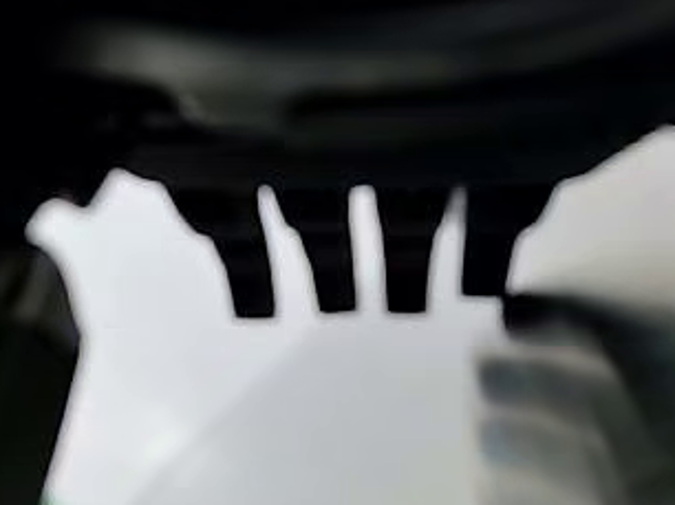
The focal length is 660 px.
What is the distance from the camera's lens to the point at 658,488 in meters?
0.09

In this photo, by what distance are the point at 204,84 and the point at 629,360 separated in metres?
0.07

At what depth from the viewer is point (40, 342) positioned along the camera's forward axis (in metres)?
0.06

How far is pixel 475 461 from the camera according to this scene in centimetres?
14.4

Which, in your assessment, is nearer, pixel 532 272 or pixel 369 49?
pixel 369 49

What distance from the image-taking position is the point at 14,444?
6.5 centimetres

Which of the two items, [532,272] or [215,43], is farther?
[532,272]

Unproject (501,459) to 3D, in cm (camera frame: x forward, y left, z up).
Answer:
(13.9, -3.6, -4.5)

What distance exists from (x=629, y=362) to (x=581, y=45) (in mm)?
54

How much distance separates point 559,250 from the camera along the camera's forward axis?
0.507 feet

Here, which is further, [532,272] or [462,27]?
[532,272]

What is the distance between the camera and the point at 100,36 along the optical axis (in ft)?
0.19

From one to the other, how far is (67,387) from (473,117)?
0.05 metres

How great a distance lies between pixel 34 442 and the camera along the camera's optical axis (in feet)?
0.22

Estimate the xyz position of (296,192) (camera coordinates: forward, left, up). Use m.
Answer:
(0.104, 0.006, 0.009)

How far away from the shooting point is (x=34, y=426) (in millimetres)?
66

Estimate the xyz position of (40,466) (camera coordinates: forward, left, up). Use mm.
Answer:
(69, 30, -22)

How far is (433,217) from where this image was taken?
0.12 metres

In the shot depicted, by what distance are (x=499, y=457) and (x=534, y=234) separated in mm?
55

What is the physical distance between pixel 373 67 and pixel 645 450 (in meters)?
0.07
